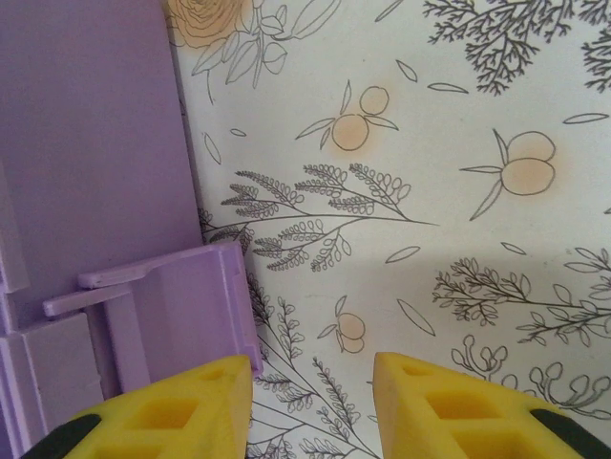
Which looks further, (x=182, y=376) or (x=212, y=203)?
(x=212, y=203)

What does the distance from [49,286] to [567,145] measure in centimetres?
12.0

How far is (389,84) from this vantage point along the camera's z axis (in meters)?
0.101

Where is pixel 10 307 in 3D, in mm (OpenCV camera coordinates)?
(-61, 16, 76)

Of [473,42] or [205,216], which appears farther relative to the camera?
[205,216]

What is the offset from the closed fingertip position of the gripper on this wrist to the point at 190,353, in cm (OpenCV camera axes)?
(-3.5, 0.0, 1.5)

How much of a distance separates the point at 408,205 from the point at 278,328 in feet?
0.214

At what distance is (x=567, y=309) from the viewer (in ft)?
0.287

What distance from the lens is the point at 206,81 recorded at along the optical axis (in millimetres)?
134

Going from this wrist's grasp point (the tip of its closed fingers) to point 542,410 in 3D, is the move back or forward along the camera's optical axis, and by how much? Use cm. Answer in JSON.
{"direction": "back", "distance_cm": 3.1}

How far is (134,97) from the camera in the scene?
109mm

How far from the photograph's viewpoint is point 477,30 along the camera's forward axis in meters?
0.088

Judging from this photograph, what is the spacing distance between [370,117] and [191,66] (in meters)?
0.075

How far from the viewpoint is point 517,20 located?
0.276 feet

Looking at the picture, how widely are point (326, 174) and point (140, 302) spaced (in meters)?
0.064

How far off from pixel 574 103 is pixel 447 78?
28 millimetres

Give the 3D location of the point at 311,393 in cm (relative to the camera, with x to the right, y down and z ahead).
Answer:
(0.1, 5.8, 13.1)

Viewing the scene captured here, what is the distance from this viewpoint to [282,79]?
11.8 cm

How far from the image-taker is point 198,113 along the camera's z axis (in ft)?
0.456

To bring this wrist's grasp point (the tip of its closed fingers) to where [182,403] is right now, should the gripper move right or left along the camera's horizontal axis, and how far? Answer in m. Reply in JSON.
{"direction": "left", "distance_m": 0.025}

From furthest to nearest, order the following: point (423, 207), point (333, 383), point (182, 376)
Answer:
point (333, 383)
point (423, 207)
point (182, 376)

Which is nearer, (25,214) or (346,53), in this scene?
(25,214)

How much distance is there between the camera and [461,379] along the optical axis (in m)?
0.074

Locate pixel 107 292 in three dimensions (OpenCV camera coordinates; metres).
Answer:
(-0.048, 0.015, 0.088)

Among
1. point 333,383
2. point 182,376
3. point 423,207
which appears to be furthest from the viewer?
point 333,383

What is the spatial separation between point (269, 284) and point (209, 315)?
2.6 cm

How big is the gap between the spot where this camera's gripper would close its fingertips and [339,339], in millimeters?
30
